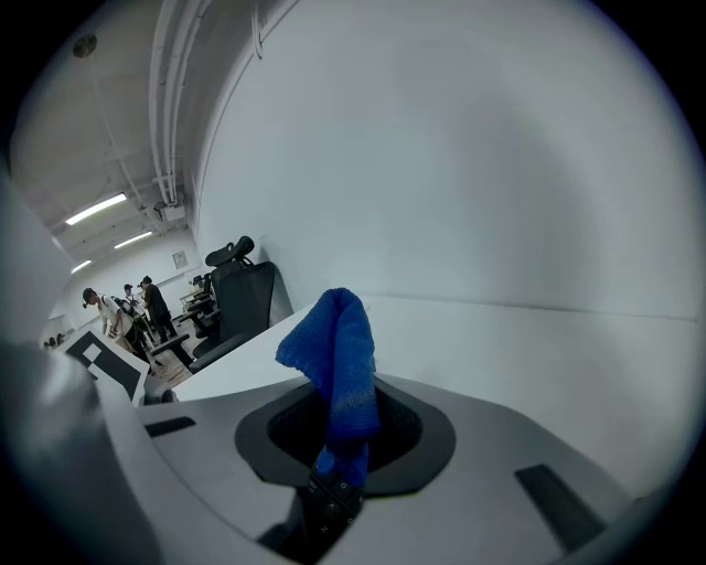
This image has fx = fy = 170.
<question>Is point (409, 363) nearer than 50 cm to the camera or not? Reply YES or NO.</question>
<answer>YES</answer>
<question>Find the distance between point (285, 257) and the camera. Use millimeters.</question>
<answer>~753 mm</answer>
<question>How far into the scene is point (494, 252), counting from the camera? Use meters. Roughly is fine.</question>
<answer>~0.27 m</answer>
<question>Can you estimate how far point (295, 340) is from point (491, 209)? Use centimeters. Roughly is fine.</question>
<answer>~38 cm</answer>
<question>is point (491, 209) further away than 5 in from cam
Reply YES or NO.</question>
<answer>YES</answer>
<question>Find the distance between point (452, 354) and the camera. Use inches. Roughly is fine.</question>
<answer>~9 in</answer>
